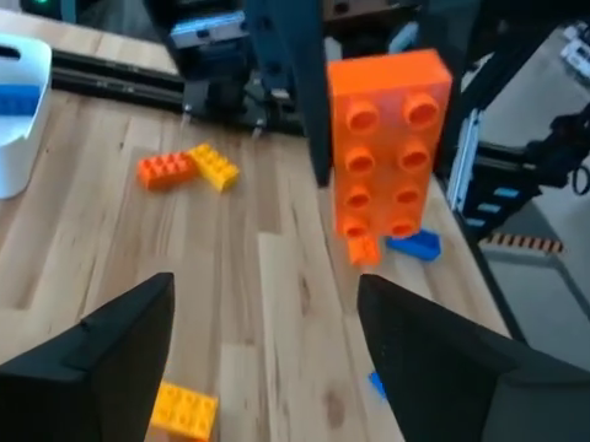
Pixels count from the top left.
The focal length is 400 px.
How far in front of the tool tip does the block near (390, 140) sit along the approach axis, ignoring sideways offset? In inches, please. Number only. 1.5
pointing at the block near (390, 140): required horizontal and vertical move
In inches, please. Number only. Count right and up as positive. +1.6, +1.4
